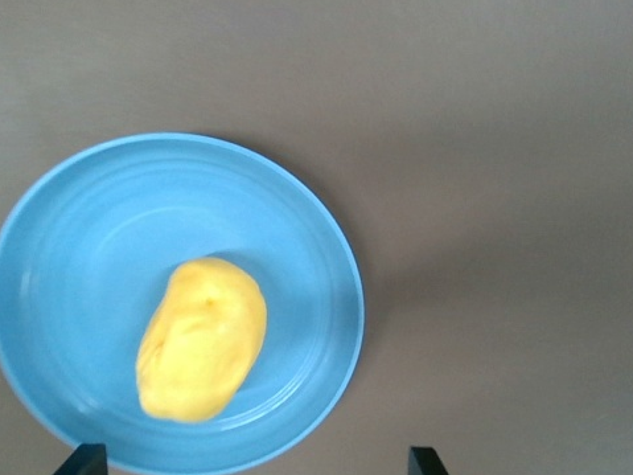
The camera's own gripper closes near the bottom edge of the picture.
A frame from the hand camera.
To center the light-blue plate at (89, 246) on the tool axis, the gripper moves 0.102 m to the left and 0.060 m up.
